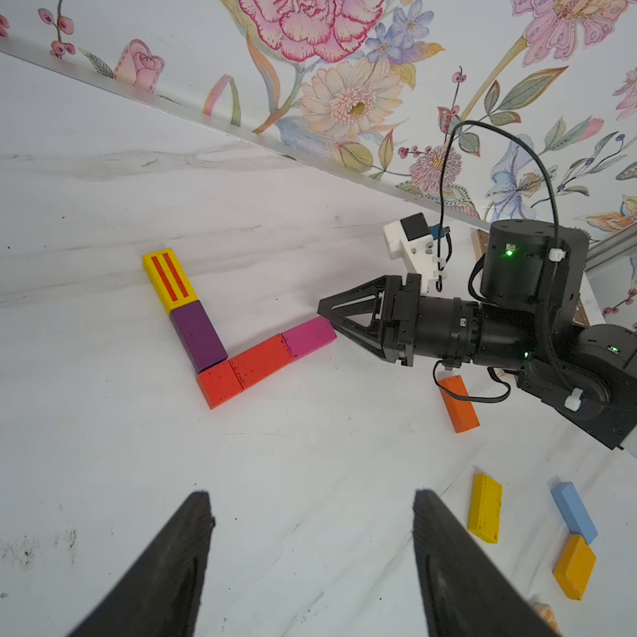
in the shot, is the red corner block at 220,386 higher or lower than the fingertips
Higher
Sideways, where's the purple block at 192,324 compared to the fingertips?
Left 0.111 meters
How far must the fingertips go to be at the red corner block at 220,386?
0.234 meters
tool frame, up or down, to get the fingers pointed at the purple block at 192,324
Down
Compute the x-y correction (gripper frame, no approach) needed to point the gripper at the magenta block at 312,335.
Left 0.001 meters / down 0.104 meters
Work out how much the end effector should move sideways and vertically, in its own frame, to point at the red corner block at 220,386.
Left 0.082 meters / down 0.110 meters
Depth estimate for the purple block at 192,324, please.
0.328 meters
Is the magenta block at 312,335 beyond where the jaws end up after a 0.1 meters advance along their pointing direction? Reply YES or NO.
YES
